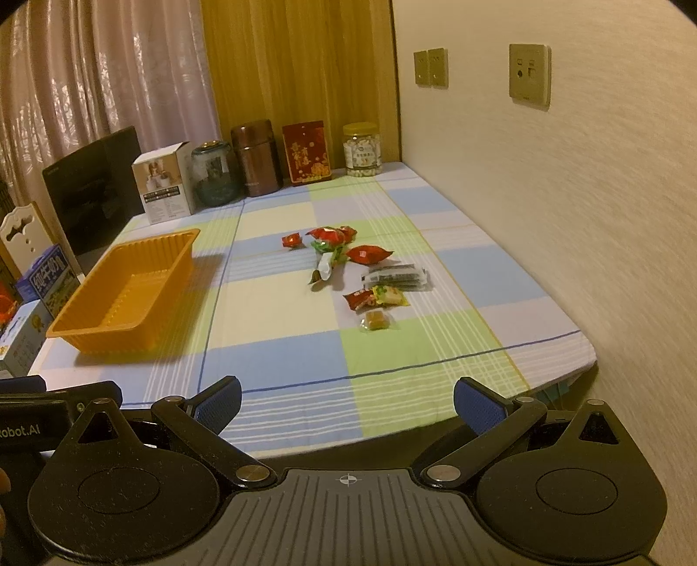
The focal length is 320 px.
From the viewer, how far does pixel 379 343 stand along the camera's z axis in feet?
1.219

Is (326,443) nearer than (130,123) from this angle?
Yes

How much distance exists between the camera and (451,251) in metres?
0.510

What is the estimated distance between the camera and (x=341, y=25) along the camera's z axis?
0.640 m

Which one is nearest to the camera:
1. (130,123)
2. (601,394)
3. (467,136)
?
(601,394)

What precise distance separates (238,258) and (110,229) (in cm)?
75.0

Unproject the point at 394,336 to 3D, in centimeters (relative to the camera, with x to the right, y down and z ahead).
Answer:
(5.5, 4.1, 37.7)

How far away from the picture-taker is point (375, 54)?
70.6cm

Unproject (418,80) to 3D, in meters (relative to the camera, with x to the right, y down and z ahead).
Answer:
(0.172, -0.532, 0.643)

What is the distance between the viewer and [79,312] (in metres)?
0.411

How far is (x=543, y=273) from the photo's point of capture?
41.2cm

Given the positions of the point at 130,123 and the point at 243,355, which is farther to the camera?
the point at 130,123

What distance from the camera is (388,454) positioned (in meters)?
0.293

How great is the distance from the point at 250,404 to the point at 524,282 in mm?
402

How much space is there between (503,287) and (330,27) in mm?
787

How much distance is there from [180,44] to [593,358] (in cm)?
196.0

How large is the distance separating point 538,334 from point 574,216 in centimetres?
15.6

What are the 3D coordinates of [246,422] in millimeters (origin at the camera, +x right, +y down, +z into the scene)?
(-102, 122, 304)

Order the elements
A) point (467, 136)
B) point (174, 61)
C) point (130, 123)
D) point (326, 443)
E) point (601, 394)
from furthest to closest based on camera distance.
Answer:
point (130, 123), point (174, 61), point (467, 136), point (601, 394), point (326, 443)

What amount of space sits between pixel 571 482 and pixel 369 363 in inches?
12.04

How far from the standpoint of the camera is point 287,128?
0.719 meters

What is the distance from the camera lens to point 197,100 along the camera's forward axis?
131.9 centimetres

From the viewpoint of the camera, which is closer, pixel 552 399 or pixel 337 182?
pixel 552 399
